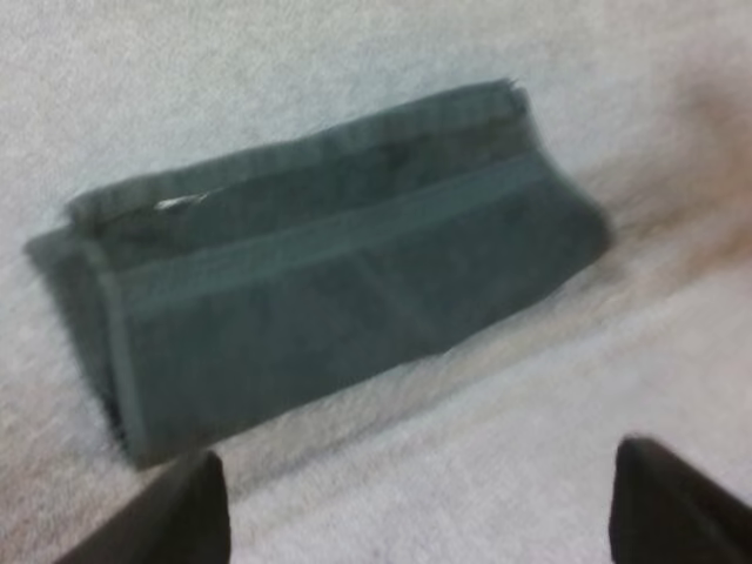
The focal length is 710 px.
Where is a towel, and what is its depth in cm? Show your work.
Pixel: (330, 270)
Edge pixels: (278, 143), (371, 374)
Apparent size = √((371 − 278)² + (374 − 143)²) = 249 px
Physical size ≈ 13.5 cm
Distance from the camera = focal length × physical size / apparent size = 710 × 13.5 / 249 = 38.5 cm
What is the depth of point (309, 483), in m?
0.357
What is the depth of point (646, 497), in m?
0.093
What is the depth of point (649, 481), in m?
0.091
